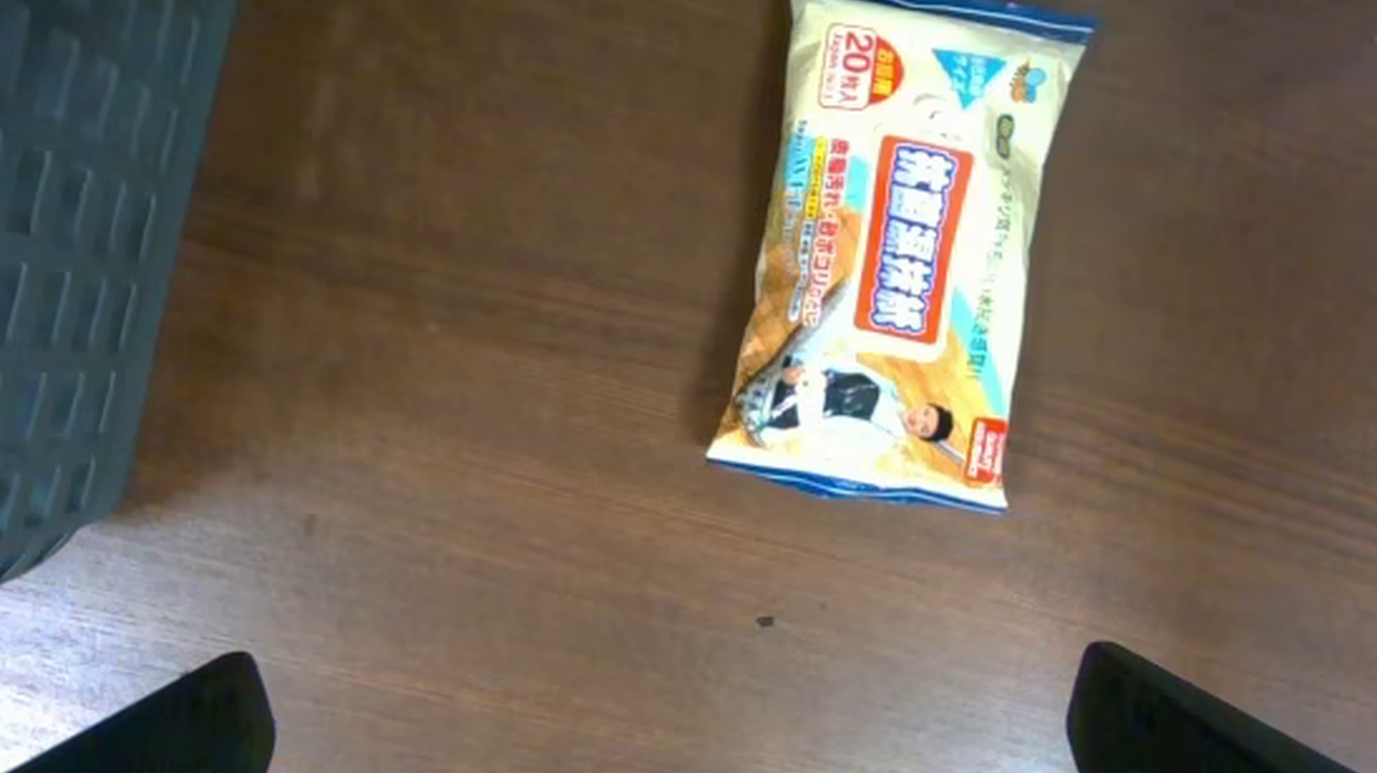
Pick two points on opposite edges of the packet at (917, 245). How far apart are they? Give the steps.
True size ≈ 11.7 cm
Opposite edges: (768, 217), (1025, 266)
Size in pixels = √((1025 - 768)² + (266 - 217)²) = 262 px
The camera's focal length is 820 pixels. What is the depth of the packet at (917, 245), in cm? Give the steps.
Depth = focal length × true size / size in pixels = 820 × 11.7 / 262 = 36.6 cm
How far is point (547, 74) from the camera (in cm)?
37.7
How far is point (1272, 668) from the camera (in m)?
0.39
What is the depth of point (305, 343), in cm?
37.5
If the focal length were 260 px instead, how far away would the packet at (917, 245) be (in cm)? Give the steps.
Depth = focal length × true size / size in pixels = 260 × 11.7 / 262 = 11.6 cm
